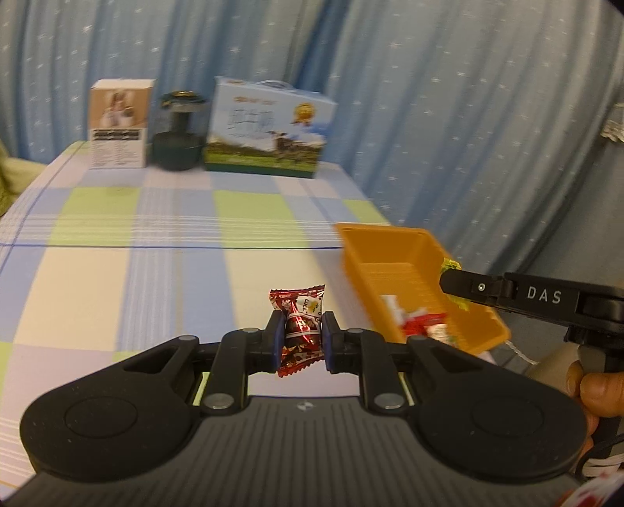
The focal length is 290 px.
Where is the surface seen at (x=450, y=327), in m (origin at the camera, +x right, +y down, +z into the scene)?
(0.248, 0.137, 0.438)

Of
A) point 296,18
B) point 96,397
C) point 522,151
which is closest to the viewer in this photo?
point 96,397

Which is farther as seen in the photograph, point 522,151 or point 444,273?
point 522,151

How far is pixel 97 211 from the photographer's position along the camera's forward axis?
1.359ft

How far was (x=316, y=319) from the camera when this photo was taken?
0.148 metres

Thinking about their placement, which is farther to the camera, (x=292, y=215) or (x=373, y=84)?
(x=373, y=84)

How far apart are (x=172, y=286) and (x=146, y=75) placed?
2.481 feet

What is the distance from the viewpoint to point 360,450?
1.77 inches

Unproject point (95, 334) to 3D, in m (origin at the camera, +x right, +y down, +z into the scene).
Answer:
(-0.242, 0.101, 0.263)

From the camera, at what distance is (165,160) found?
0.564 m

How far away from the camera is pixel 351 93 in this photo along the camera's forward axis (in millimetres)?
788

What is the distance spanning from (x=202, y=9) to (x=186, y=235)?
2.268 ft

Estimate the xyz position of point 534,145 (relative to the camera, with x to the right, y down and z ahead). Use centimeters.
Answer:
(88.2, -39.0, 80.7)

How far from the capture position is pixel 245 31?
693mm

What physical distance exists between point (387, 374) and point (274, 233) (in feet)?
1.467

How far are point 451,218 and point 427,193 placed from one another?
0.629ft

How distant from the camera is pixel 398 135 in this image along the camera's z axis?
2.839 ft

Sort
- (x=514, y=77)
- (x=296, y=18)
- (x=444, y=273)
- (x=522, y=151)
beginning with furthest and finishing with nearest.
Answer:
(x=522, y=151) > (x=514, y=77) > (x=296, y=18) > (x=444, y=273)

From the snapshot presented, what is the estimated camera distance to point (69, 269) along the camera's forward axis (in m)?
0.310

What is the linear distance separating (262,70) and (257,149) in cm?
24.9

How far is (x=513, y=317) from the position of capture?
1.031m

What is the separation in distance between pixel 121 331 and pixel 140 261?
11.9cm
